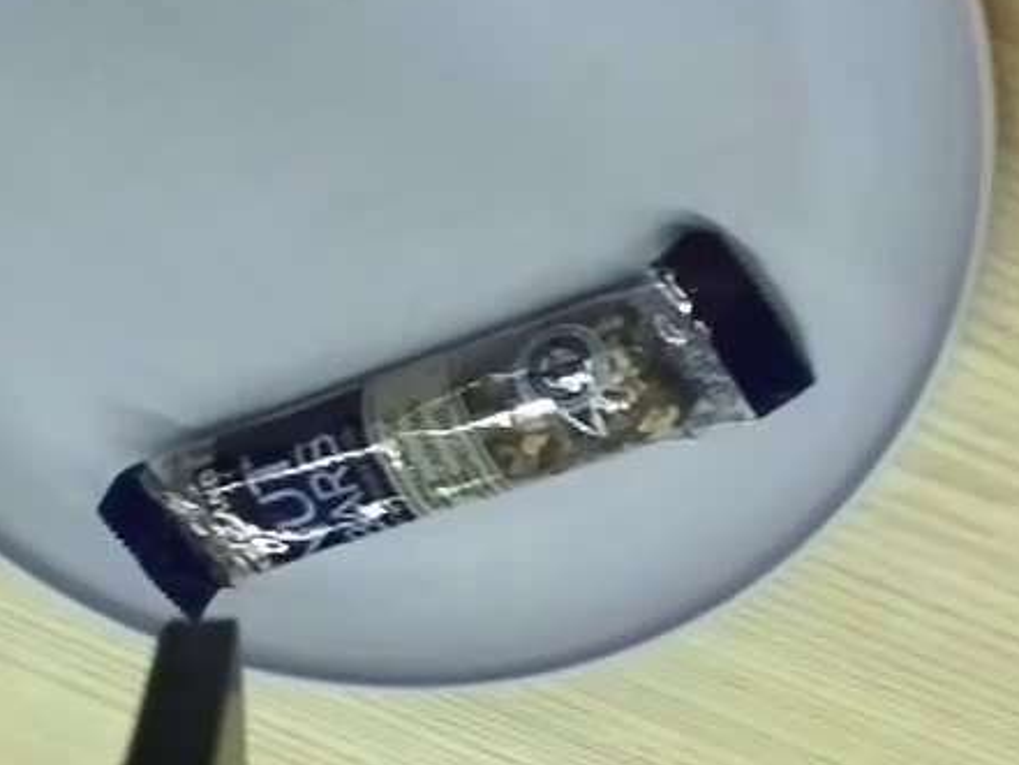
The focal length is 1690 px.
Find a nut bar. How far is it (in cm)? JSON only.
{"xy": [648, 364], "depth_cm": 35.3}
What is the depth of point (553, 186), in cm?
34.8
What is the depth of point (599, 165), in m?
0.34
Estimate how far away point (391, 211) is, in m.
0.36
